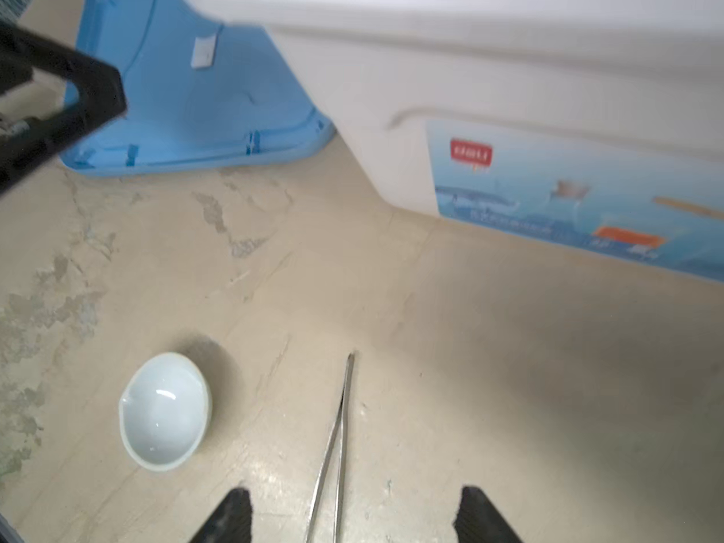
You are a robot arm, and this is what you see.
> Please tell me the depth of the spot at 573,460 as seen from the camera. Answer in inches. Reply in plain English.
The spot at 573,460 has a depth from the camera of 7.8 in.
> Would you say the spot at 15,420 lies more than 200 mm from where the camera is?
yes
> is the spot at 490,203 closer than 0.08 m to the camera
no
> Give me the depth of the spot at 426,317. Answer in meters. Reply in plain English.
Measured from the camera, the spot at 426,317 is 0.233 m away.
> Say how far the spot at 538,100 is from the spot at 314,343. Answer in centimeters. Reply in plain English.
Straight-line distance, the spot at 538,100 to the spot at 314,343: 18.1 cm.
